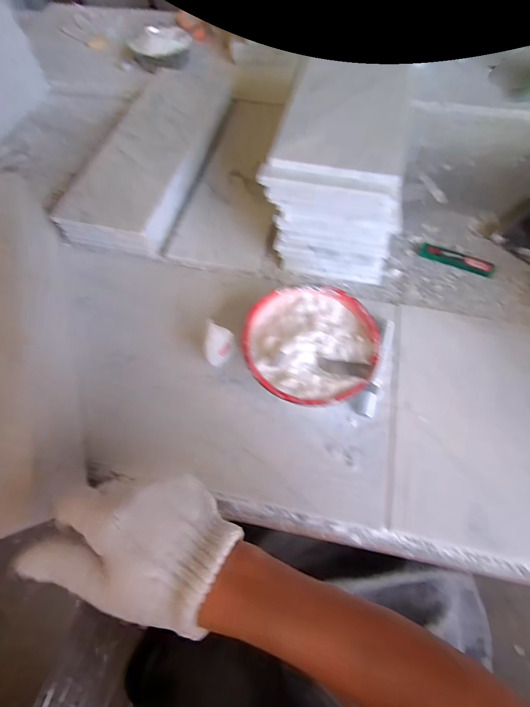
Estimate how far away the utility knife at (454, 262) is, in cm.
51.9
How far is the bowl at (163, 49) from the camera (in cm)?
75.5
